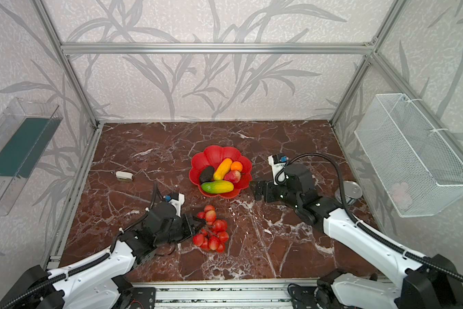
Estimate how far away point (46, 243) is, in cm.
90.8
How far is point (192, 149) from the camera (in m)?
1.129
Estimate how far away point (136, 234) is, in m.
0.644
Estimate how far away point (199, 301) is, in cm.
76.9
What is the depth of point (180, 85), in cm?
112.6
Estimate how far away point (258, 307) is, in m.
0.748
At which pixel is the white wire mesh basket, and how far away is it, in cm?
(413, 176), 79.2 cm
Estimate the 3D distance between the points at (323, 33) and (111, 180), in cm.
100.7
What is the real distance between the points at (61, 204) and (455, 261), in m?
1.299
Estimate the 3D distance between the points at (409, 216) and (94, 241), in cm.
99.3
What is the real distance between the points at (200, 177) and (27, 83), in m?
0.668
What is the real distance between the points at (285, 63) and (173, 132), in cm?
58.3
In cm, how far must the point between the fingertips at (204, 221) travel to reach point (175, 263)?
16.8
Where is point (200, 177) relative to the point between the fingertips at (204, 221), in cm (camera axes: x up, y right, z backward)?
12.3, -1.4, -16.7
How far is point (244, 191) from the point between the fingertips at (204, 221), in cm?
25.1
